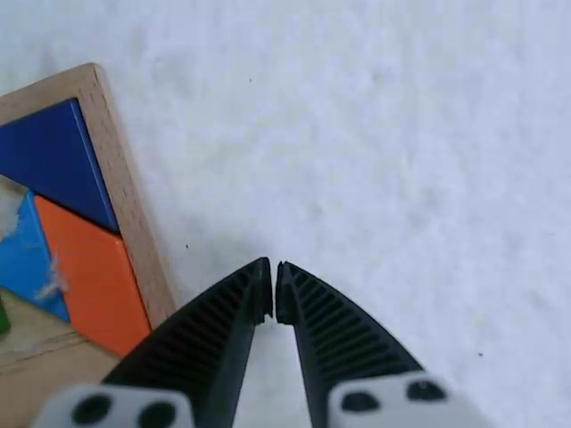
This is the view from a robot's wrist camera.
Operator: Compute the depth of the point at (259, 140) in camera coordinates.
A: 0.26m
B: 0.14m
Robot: B
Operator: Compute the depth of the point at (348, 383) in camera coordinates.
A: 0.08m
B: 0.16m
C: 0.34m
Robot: A
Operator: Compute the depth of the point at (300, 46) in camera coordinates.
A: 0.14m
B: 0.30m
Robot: A
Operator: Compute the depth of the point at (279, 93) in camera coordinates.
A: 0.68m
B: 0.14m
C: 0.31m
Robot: B
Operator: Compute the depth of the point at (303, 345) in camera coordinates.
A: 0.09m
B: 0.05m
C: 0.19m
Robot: A
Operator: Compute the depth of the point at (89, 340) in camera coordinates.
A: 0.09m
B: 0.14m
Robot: B
